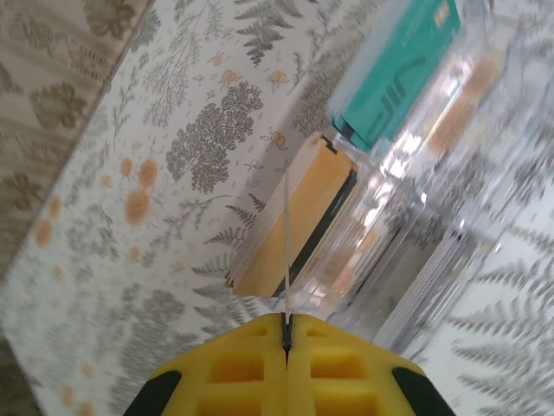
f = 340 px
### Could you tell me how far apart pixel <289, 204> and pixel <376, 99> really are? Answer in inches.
2.8

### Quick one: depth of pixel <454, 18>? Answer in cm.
18.1

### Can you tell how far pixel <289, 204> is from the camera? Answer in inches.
6.6

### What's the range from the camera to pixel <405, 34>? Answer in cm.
16.2

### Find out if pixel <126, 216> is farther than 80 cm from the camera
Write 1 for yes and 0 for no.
0

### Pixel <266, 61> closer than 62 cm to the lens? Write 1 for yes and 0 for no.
1

